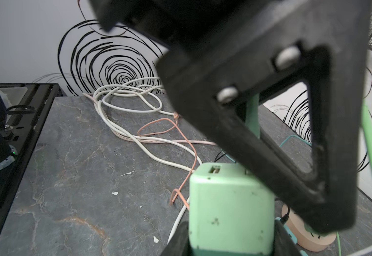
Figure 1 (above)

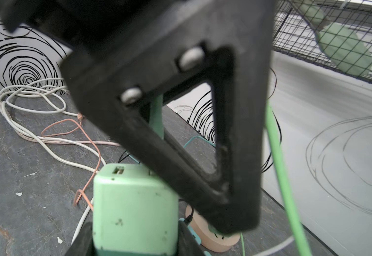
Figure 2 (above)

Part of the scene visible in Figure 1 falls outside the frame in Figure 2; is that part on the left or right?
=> Left.
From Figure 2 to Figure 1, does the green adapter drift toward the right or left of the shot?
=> Right.
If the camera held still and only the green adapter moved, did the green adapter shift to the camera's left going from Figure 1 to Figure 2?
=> Yes.
